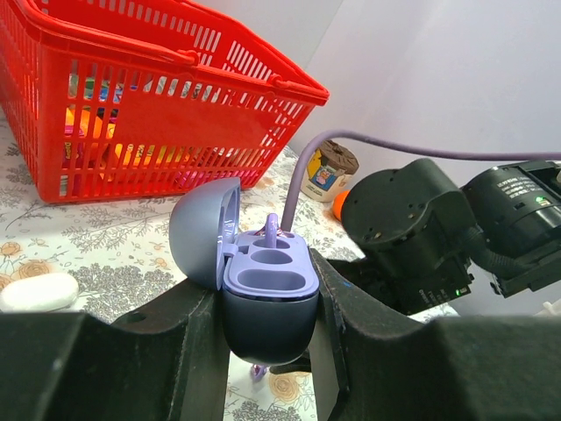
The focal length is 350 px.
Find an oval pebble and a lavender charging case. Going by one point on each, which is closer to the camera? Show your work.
Oval pebble: at (51, 291), depth: about 33.9 cm
Lavender charging case: at (261, 272), depth: about 10.1 cm
Depths: 10.1 < 33.9
Closer: lavender charging case
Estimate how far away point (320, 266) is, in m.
0.120
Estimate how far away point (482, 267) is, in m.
0.226
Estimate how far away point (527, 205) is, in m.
0.227
